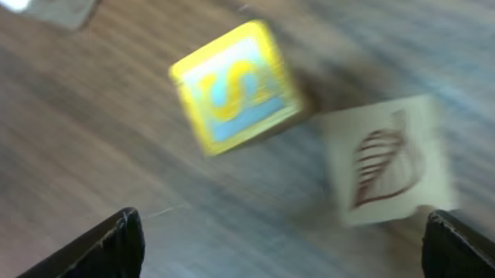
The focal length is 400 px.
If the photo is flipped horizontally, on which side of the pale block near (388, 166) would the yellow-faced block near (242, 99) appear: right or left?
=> Right.
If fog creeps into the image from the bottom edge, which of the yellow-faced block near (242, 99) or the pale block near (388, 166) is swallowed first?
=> The pale block.
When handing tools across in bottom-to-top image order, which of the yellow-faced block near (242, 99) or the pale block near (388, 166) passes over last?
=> The yellow-faced block.
